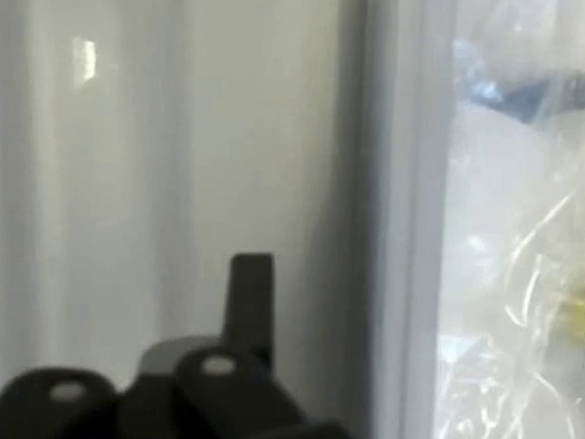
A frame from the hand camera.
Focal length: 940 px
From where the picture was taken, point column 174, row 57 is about 0.26 m away.
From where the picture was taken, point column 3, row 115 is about 0.25 m away.
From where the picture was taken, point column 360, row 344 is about 0.29 m away.
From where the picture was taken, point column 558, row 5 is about 0.27 m away.
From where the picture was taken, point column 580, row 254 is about 0.29 m away.
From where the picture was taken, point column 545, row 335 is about 0.29 m away.
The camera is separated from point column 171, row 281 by 0.27 m.
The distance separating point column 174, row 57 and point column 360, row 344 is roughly 0.10 m.
